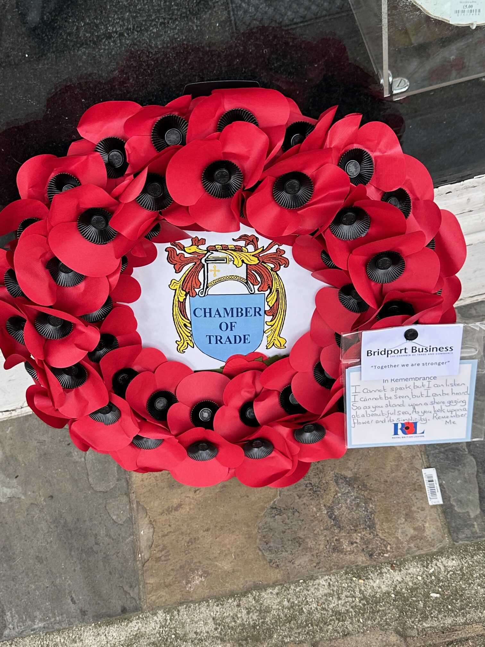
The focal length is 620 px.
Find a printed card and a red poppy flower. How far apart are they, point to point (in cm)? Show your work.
Printed card: at (410, 408), depth: about 56.2 cm
Red poppy flower: at (217, 173), depth: about 50.1 cm
Gap across the image: about 26.3 cm
Depth gap = 56.2 - 50.1 = 6.1 cm
Straight-line distance = sqrt(gap across the image^2 + depth gap^2) = sqrt(26.3^2 + 6.1^2) = 27.0 cm
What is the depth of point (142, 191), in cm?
51.7
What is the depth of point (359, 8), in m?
0.559
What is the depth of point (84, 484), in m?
0.831
